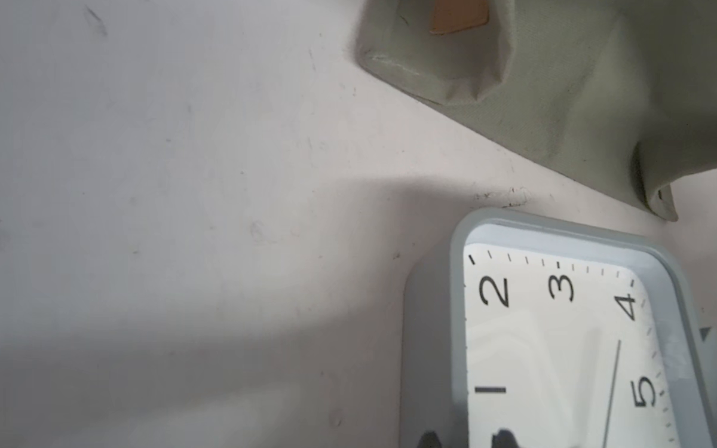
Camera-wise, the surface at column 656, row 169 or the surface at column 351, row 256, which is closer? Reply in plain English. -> It looks like the surface at column 351, row 256 is nearer.
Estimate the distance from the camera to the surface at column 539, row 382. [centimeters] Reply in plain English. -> 12.3 centimetres or so.
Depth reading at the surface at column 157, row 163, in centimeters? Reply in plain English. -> Estimated at 13.5 centimetres.
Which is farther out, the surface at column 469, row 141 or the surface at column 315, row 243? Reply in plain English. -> The surface at column 469, row 141.
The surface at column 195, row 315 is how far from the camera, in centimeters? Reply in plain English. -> Maybe 12.3 centimetres.
